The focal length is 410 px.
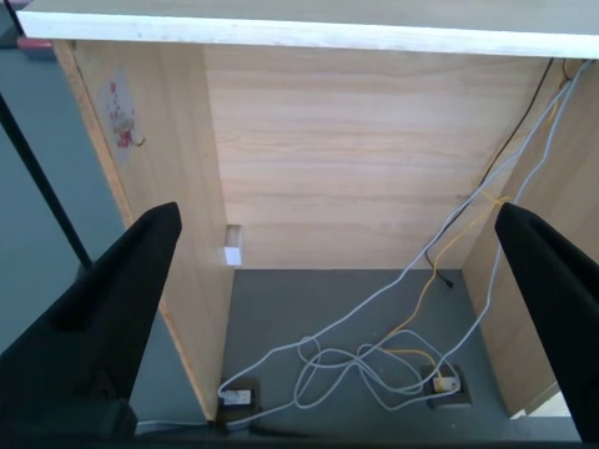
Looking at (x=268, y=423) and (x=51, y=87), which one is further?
(x=51, y=87)

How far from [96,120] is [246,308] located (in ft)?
3.119

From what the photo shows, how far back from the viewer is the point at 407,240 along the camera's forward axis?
1.270 metres

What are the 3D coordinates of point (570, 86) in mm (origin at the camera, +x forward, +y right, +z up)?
(866, 562, 285)

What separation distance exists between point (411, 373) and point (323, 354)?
246 mm

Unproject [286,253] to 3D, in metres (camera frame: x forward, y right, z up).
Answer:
(1.301, -0.039, -0.098)

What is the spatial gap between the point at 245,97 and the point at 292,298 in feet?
2.074

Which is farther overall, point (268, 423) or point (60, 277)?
point (60, 277)

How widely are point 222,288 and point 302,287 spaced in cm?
28.9

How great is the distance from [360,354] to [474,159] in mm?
612

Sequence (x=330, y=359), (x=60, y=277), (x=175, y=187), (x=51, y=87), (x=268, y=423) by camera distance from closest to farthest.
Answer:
(x=175, y=187) < (x=268, y=423) < (x=330, y=359) < (x=60, y=277) < (x=51, y=87)

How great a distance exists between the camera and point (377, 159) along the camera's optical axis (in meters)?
1.043

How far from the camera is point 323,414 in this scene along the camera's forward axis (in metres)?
1.076

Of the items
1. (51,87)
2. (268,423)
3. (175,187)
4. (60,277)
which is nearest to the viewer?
(175,187)

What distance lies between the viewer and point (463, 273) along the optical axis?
1.354 m

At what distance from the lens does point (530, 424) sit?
105.9cm

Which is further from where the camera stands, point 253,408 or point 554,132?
point 253,408

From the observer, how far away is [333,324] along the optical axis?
1.234 metres

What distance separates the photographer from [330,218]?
1.191m

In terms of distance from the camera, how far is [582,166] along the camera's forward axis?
841 mm

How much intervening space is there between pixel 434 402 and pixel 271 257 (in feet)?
2.020

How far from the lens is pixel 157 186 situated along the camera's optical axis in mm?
558

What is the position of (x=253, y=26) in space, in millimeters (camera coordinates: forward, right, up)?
(316, -33, 145)
